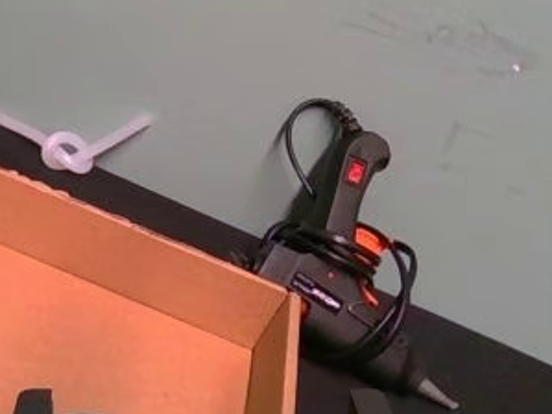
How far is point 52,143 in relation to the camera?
40.3cm

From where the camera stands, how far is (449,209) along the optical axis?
413mm

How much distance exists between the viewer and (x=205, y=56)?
0.385 m

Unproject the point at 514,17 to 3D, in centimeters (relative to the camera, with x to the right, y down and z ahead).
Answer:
(11.2, -9.0, 36.2)

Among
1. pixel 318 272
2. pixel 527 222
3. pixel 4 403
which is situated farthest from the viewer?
pixel 527 222

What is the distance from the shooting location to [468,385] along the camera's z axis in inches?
15.92

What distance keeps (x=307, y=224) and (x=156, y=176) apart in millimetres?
108

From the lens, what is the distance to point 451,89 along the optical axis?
0.381 meters

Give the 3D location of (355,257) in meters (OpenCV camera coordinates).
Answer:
(0.037, 0.024, 0.355)

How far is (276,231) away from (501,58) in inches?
5.47

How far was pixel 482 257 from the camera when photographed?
0.426 metres

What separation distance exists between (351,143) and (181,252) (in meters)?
0.104

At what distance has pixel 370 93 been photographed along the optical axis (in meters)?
0.385

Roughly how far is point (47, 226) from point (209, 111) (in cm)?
11.6

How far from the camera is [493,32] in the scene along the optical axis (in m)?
0.366

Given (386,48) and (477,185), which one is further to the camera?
(477,185)

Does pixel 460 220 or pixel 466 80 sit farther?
pixel 460 220

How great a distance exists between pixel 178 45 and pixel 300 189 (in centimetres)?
10.5

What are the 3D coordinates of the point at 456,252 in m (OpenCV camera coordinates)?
(0.100, 0.025, 0.426)

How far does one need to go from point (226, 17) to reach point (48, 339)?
7.26 inches

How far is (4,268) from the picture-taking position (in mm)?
325

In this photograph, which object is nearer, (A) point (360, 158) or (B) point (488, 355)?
(A) point (360, 158)

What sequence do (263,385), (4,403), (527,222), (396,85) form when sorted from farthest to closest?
(527,222) → (396,85) → (263,385) → (4,403)
